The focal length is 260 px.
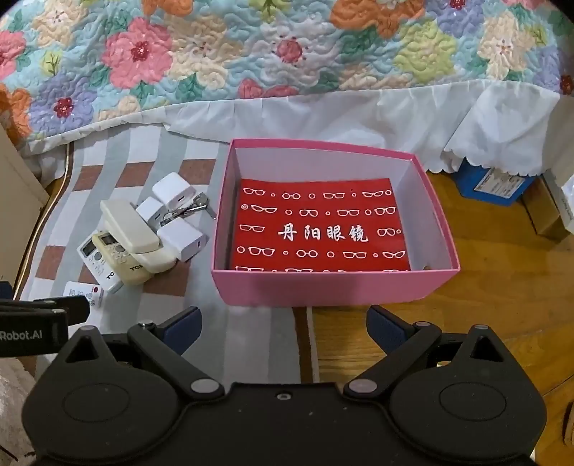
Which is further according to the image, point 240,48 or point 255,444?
point 240,48

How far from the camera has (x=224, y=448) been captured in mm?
39

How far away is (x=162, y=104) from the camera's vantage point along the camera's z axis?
0.425 m

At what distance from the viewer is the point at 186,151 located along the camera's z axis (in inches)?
19.15

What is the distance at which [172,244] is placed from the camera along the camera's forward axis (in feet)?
1.150

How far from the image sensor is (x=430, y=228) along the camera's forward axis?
33.3 centimetres

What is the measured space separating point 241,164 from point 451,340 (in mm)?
365

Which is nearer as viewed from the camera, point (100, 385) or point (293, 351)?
point (100, 385)

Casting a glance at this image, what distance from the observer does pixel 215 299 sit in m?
0.349

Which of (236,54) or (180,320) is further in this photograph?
(236,54)

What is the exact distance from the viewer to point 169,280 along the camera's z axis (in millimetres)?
357

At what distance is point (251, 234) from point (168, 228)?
0.414 ft

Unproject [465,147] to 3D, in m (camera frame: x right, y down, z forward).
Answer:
(0.356, -0.197, 0.403)

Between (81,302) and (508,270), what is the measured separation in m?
0.652

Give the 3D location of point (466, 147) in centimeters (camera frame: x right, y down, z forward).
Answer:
(35.7, -19.7, 40.1)

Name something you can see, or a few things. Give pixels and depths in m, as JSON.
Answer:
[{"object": "floral quilt", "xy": [250, 53], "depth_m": 0.337}, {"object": "wooden floor", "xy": [484, 305], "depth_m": 0.361}, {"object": "blue box", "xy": [492, 186], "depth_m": 0.438}]

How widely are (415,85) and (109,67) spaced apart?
57.4 centimetres

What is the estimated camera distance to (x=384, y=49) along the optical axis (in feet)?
0.992
